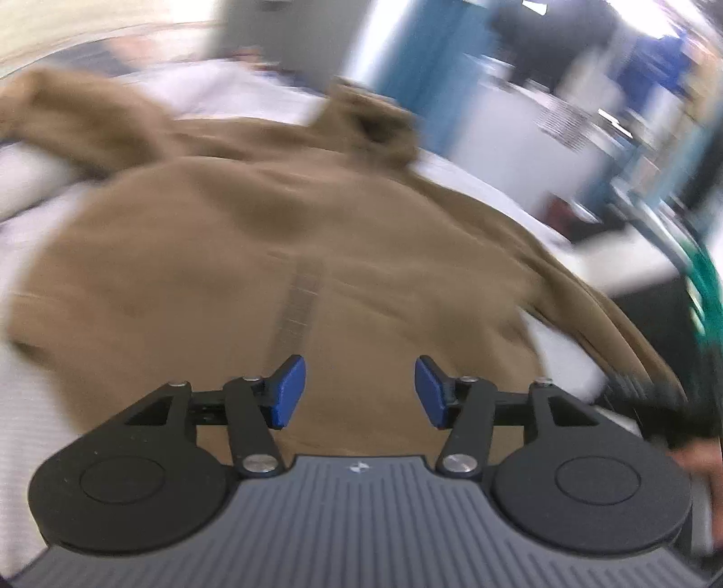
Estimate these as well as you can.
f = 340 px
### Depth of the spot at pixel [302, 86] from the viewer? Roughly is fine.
Its depth is about 1.4 m.

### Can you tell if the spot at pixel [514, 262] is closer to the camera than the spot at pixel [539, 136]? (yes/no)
Yes.

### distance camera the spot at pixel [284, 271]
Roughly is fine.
I'd estimate 0.3 m.

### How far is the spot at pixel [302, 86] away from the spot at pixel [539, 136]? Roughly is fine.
~1.7 m

